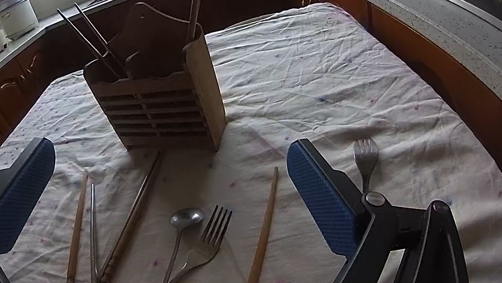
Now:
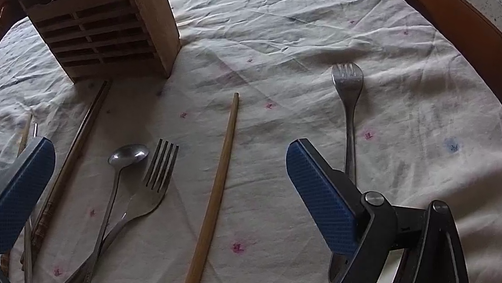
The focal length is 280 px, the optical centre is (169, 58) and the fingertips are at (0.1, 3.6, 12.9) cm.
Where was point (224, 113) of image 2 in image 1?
[266, 183]
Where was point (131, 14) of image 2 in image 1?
[191, 101]
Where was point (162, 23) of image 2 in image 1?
[214, 107]
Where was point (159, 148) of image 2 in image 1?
[215, 212]
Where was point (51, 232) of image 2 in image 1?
[115, 279]
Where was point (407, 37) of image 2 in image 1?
[417, 112]
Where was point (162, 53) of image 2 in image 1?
[213, 132]
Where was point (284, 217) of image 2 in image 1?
[312, 262]
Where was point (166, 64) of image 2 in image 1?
[216, 140]
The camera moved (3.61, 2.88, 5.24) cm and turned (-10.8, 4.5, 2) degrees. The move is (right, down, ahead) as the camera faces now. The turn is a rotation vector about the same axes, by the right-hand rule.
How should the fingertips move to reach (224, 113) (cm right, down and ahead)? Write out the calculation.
In image 1: (266, 183)
Lens distortion: too large to triangulate
Depth ≈ 23.2 cm
Right of the camera ≈ 4.8 cm
Down from the camera ≈ 4.6 cm
Offset = (right, down, depth) − fingertips = (4.8, 4.6, 23.2) − (0.1, 3.6, 12.9) = (4.7, 1.0, 10.3) cm
Is that point where the fingertips would close? no
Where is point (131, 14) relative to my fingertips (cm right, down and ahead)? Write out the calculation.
In image 1: (191, 101)
Lens distortion: small
With the camera's turn undone = (191, 101) rotated by (10.8, -4.5, -2) degrees = (169, 47)
Parallax in x = 169 − 131 = 38 px
Pixels from centre = 169 − 169 = 0 px
Depth = (focal length × move right − pixels from centre × move ahead) ÷ parallax = (280 × 3.61 − 0 × 5.24) ÷ 38 = (1010.8 − 0) ÷ 38 = 1010.8 ÷ 38 = 26.6 cm
Right of the camera = (x − centre x) × depth ÷ focal length = (131 − 169) × 26.6 ÷ 280 = -3.6 cm
Down from the camera = (y − centre y) × depth ÷ focal length = (14 − 58) × 26.6 ÷ 280 = -4.2 cm
Offset = (right, down, depth) − fingertips = (-3.6, -4.2, 26.6) − (0.1, 3.6, 12.9) = (-3.7, -7.8, 13.7) cm
Is that point where the fingertips would close? no
